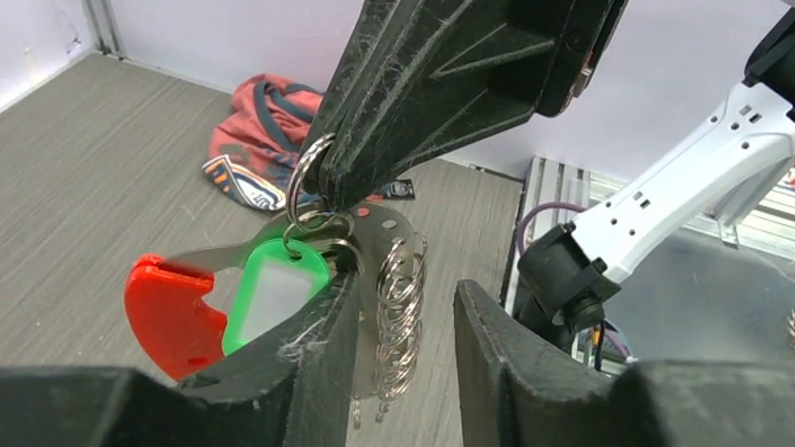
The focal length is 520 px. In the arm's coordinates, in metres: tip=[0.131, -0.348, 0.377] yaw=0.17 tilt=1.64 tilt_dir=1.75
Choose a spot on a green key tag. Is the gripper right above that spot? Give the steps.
Green key tag: at (278, 283)
Where the gripper would land: (404, 286)
Offset right in the image ~ -0.034 m
Offset up in the image ~ -0.008 m
Image right, in the arm's axes = (cos(yaw), sin(yaw)) = (cos(0.17), sin(0.17)) = (0.986, 0.169)
Image up, in the arm's axes = (-sin(yaw), cos(yaw)) = (-0.169, 0.986)
Move = offset right * image right + offset up * image up = -0.034 * (0.986, 0.169) + (-0.008) * (-0.169, 0.986) = (-0.032, -0.014) m
Target = tip + move = (0.131, -0.348) + (-0.032, -0.014) = (0.099, -0.362) m
Length of the move = sqrt((-0.032)**2 + (-0.014)**2) = 0.035 m
Lined up (within 0.02 m)? 0.035 >= 0.02, so no
